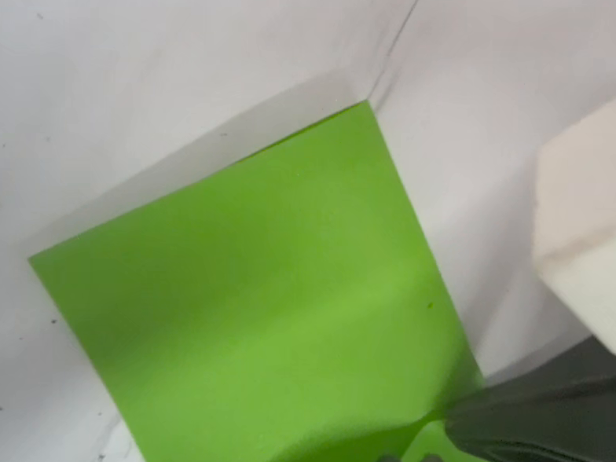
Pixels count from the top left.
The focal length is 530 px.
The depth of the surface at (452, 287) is 17.9 cm.
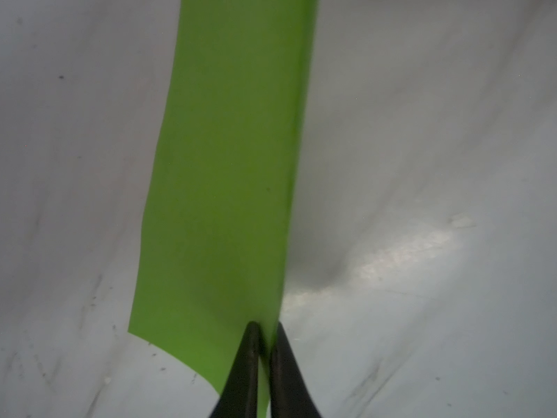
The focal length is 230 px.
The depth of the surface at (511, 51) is 10.1 cm.
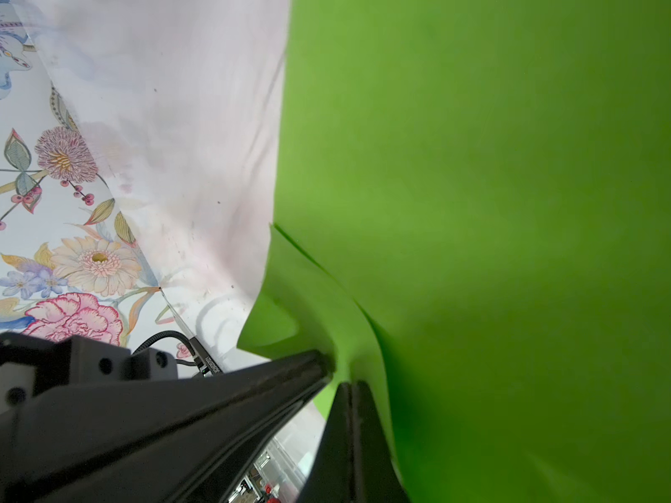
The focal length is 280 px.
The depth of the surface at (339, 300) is 8.3 cm.
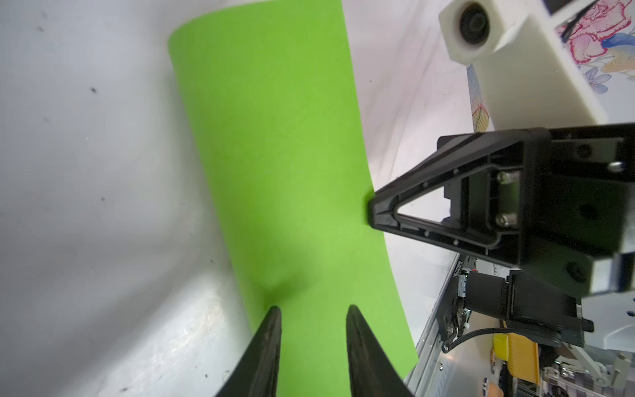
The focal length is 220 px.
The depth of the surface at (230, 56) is 9.0 cm.
